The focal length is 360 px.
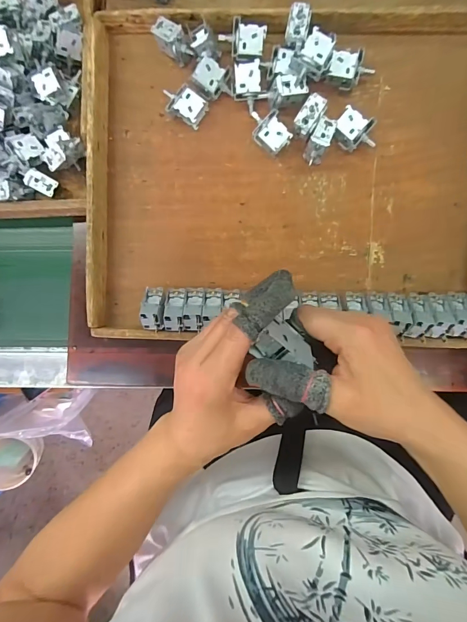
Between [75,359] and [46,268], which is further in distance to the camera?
[46,268]

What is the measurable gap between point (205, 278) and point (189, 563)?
0.318 metres

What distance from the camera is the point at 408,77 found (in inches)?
17.38

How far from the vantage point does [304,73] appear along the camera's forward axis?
411 mm

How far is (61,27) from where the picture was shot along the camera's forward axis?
447 millimetres

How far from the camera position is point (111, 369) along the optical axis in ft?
1.620

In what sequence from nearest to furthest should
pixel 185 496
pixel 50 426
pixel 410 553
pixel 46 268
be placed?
pixel 410 553
pixel 185 496
pixel 46 268
pixel 50 426

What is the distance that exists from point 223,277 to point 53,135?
289 mm

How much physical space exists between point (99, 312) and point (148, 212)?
14.5cm

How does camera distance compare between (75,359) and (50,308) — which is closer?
(75,359)

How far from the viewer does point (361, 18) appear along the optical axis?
0.419 metres

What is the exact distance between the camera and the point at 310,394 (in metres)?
0.235

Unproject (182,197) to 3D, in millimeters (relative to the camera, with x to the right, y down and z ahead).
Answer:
(-67, -148, 463)

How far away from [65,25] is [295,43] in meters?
0.290

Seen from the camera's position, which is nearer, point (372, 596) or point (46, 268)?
point (372, 596)

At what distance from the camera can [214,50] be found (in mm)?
434

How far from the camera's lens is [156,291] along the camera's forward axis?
44.9cm

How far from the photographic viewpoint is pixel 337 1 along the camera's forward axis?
1.501 feet

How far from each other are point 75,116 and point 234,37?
232 millimetres

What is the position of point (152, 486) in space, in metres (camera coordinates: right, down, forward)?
(-0.067, 0.146, 0.295)

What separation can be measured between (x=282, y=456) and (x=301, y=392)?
0.490ft

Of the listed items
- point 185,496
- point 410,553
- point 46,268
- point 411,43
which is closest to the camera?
point 410,553

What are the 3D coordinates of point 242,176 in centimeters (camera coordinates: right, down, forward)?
(1.2, -17.3, 45.5)
